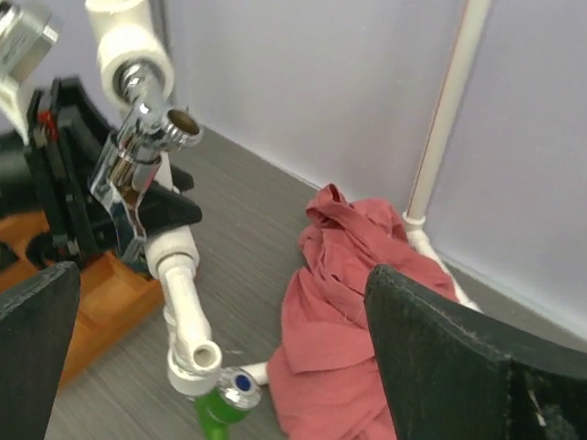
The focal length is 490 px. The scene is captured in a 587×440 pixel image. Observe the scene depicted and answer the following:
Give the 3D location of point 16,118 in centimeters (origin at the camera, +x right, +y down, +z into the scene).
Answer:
(-15.9, -5.9, 26.3)

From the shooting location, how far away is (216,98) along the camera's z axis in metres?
0.942

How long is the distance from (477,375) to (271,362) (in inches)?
20.36

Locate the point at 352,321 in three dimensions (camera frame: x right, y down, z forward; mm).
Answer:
(69, 124, 618)

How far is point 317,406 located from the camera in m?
0.562

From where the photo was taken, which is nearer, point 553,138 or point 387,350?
point 387,350

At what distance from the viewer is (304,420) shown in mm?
551

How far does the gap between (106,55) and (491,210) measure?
0.594m

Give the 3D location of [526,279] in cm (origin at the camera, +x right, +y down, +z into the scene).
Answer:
(31.9, 8.3, 72.9)

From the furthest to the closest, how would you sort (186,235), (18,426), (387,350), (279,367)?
(279,367)
(186,235)
(387,350)
(18,426)

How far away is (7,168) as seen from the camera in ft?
0.927

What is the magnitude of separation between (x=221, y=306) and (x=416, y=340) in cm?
58.9

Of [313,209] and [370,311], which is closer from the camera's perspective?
[370,311]

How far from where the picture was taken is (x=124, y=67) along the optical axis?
25.0 cm

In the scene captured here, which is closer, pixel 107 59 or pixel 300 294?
pixel 107 59

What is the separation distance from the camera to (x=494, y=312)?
0.712 m

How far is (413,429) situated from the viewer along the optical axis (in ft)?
0.381

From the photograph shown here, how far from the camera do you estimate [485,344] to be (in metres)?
0.090

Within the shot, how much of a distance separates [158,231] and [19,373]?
0.241 metres

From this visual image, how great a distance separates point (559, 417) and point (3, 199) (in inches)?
12.33

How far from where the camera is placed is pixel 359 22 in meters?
0.679

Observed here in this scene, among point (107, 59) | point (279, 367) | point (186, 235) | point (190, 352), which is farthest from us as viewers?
point (279, 367)

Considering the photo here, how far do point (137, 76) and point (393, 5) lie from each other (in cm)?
48.4
